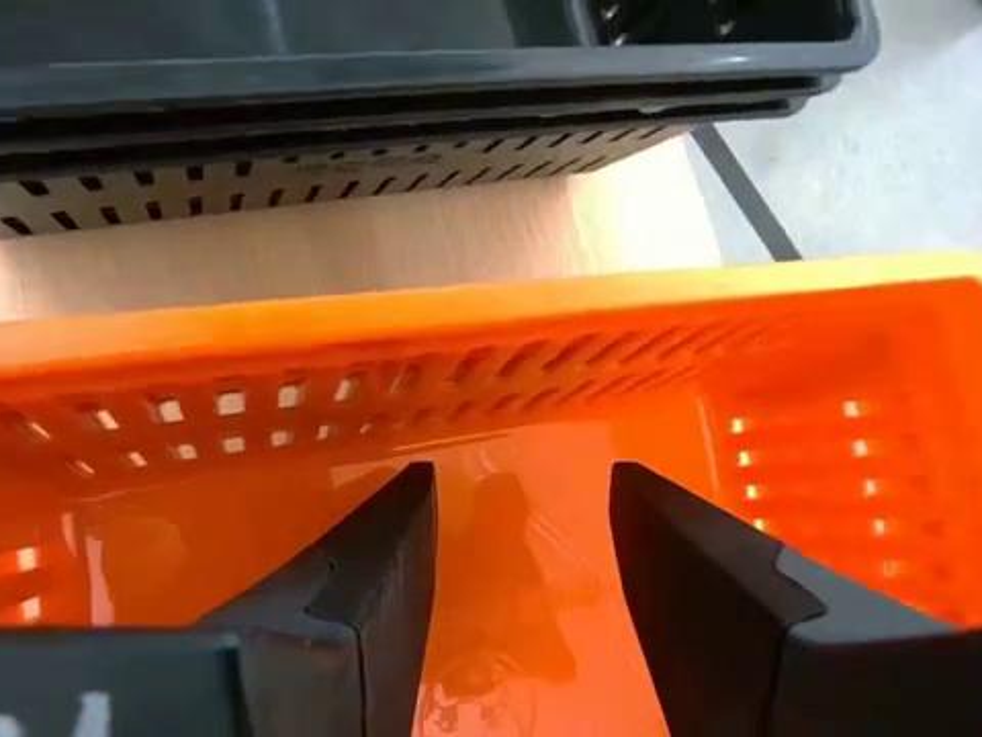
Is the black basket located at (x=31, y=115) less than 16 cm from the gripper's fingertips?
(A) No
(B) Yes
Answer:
(B) Yes
